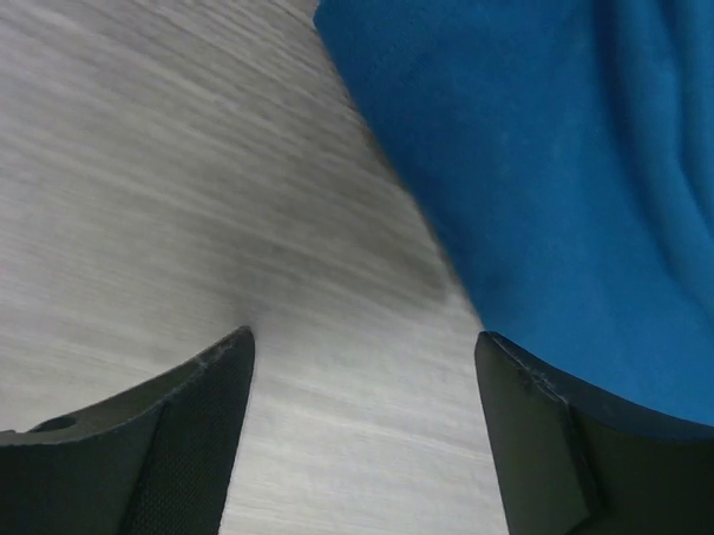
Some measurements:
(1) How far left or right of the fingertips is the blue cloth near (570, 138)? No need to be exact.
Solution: 0.07 m right.
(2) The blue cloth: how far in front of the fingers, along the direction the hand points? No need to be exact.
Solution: Approx. 0.05 m.
